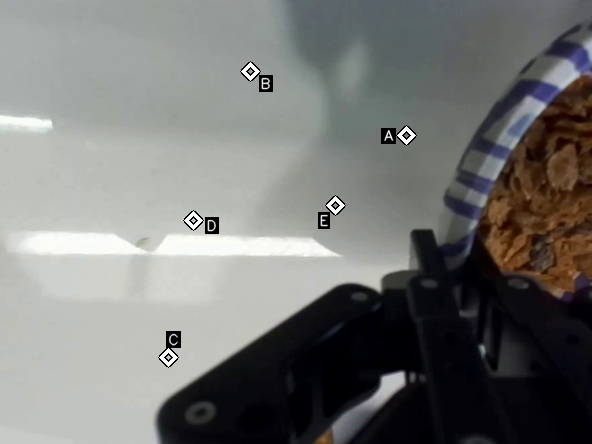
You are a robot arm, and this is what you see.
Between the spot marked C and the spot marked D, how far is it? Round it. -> 7 centimeters
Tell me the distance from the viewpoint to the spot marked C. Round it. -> 24 centimeters
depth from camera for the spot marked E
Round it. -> 24 centimeters
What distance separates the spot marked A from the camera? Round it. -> 24 centimeters
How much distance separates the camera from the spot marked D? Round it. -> 22 centimeters
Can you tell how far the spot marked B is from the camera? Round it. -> 21 centimeters
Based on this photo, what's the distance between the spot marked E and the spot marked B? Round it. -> 7 centimeters
